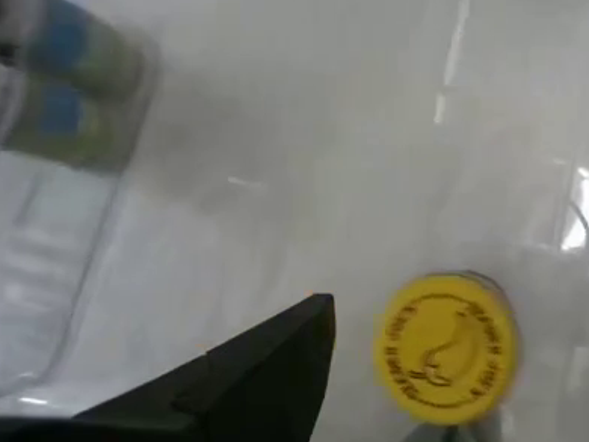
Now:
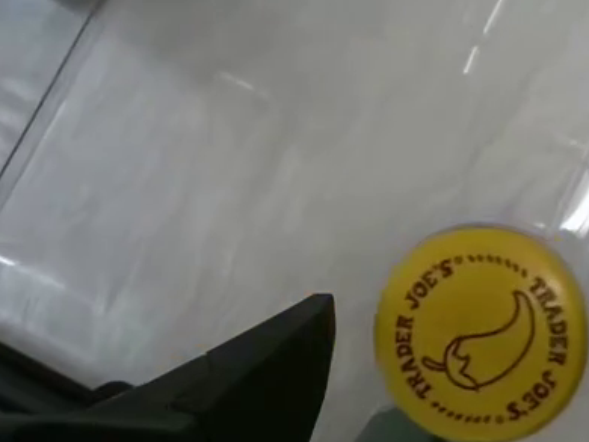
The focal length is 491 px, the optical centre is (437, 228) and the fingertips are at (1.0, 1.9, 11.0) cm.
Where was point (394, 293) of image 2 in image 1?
[380, 332]
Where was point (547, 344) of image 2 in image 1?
[485, 342]
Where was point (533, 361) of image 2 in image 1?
[480, 356]
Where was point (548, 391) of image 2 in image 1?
[494, 374]
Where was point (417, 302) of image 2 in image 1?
[397, 335]
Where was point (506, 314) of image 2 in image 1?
[456, 329]
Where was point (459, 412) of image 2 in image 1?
[439, 402]
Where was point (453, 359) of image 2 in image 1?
[429, 368]
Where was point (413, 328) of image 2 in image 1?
[398, 353]
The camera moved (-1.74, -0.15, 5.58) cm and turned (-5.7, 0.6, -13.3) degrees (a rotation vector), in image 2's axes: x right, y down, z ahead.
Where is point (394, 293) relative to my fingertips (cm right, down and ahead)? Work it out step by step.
Same point in image 1: (380, 332)
Lens distortion: small
Corrected for the turn = (380, 332) rotated by (5.7, -0.6, 13.3) degrees = (359, 266)
Shift in x = 359 - 394 = -35 px
Pixels from centre = 359 - 437 = -78 px
Depth = (focal length * move right - pixels from centre * move ahead) / shift = (491 * (-1.74) - (-78) * 5.58) / (-35) = (-854.34 - (-435.24)) / (-35) = -419.1 / (-35) = 12.0 cm
Right of the camera = (x - centre x) * depth / focal length = (394 - 437) * 12.0 / 491 = -1.1 cm
Down from the camera = (y - centre y) * depth / focal length = (293 - 228) * 12.0 / 491 = 1.6 cm
Offset = (right, down, depth) - fingertips = (-1.1, 1.6, 12.0) - (1.0, 1.9, 11.0) = (-2.1, -0.3, 1.0) cm
Between the fingers? maybe
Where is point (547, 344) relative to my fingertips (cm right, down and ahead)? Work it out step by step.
Same point in image 1: (485, 342)
Lens distortion: small
Corrected for the turn = (485, 342) rotated by (5.7, -0.6, 13.3) degrees = (458, 299)
Shift in x = 458 - 547 = -89 px
Pixels from centre = 458 - 437 = 21 px
Depth = (focal length * move right - pixels from centre * move ahead) / shift = (491 * (-1.74) - 21 * 5.58) / (-89) = (-854.34 - 117.18) / (-89) = -971.52 / (-89) = 10.9 cm
Right of the camera = (x - centre x) * depth / focal length = (547 - 437) * 10.9 / 491 = 2.4 cm
Down from the camera = (y - centre y) * depth / focal length = (344 - 228) * 10.9 / 491 = 2.6 cm
Offset = (right, down, depth) - fingertips = (2.4, 2.6, 10.9) - (1.0, 1.9, 11.0) = (1.4, 0.7, -0.1) cm
Between the fingers? yes
